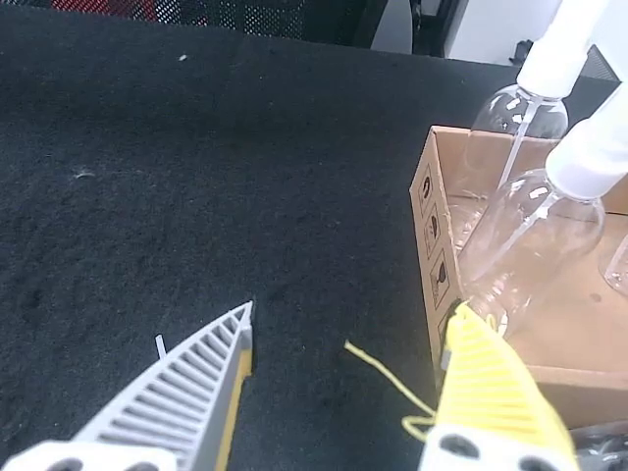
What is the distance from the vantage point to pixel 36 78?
34.3cm

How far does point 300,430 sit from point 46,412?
111mm

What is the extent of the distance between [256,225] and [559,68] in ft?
0.557

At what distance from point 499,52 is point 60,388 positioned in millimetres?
1861

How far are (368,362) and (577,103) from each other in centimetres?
30.8

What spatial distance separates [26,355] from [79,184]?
0.111 m

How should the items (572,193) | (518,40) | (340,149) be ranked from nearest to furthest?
(572,193) < (340,149) < (518,40)

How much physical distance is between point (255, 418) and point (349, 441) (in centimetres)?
4.2

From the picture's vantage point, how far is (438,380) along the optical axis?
0.212 m

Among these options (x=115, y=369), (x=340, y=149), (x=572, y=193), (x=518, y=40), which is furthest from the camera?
(x=518, y=40)

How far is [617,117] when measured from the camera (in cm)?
13.2

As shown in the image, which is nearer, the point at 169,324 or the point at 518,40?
the point at 169,324

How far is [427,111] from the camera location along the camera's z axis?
1.153 feet

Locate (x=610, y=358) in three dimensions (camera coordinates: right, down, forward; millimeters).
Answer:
(159, 66, 230)

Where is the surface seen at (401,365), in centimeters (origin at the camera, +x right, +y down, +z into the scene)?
(4.9, 6.6, 21.9)

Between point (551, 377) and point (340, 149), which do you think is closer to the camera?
point (551, 377)

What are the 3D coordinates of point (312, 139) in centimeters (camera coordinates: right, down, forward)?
(0.8, -6.5, 32.0)

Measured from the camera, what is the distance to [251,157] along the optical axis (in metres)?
0.304

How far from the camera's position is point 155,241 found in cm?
25.4

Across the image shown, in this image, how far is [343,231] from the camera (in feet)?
0.883

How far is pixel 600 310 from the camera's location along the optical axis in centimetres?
24.8

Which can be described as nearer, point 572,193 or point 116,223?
point 572,193

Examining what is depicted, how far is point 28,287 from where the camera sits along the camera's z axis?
9.09 inches
